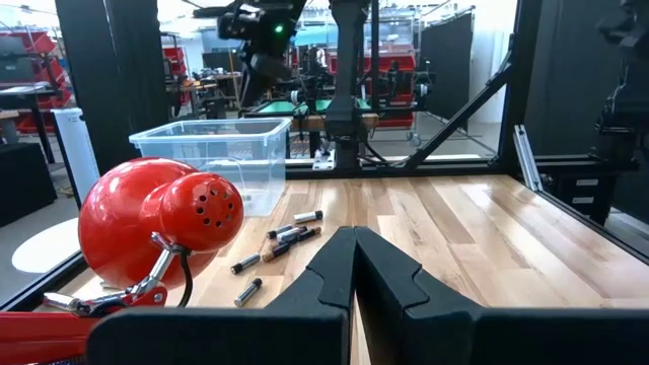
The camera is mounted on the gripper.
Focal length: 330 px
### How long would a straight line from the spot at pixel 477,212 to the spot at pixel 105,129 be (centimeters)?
298.4 centimeters

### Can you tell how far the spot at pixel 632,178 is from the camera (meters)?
0.749 meters

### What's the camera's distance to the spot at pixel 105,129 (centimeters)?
266.2 centimeters

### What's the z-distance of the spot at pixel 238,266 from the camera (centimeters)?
42.8 centimeters

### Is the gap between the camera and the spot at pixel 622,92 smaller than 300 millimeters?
nope

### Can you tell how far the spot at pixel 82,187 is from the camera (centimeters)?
219.9 centimeters

